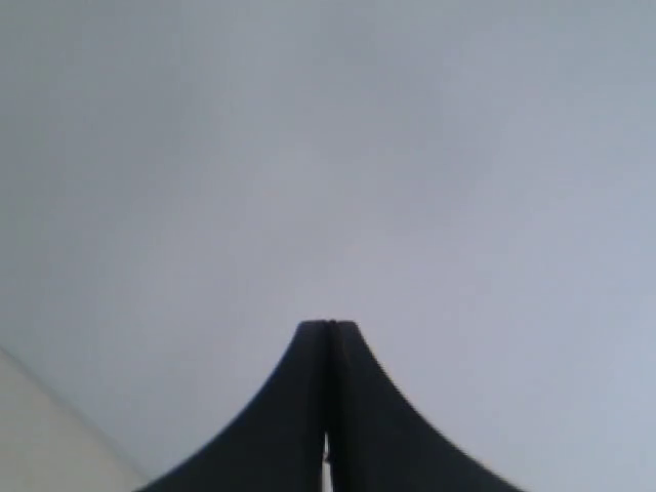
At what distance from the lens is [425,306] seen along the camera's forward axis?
1.840ft

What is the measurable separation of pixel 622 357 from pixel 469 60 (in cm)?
35.2

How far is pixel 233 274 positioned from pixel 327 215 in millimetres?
129

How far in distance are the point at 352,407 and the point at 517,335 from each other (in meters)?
0.522

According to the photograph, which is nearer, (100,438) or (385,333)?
(385,333)

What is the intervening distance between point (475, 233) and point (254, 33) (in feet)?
1.057

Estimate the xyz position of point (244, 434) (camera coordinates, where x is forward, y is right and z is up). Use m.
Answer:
(0.071, -0.011, -0.030)

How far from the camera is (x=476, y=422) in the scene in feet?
1.851

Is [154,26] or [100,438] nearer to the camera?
[154,26]

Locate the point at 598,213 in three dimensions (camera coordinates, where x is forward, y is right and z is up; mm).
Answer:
(531, 283, 10)

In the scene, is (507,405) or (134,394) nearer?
(507,405)

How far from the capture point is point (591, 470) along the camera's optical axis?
55.5cm

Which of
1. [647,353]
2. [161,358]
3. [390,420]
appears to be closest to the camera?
[390,420]

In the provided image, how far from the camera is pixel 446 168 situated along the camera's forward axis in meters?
0.545

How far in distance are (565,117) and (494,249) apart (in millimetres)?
153

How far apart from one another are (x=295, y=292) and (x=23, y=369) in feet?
1.180

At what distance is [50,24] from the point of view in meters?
0.571

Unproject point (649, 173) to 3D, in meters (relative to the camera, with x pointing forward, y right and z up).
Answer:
(0.516, 0.327, 0.050)

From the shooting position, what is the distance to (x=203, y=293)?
588 mm

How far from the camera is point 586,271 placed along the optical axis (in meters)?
0.538

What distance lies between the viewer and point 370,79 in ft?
1.790

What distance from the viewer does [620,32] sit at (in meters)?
0.506

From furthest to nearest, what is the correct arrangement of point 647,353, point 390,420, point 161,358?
1. point 161,358
2. point 647,353
3. point 390,420
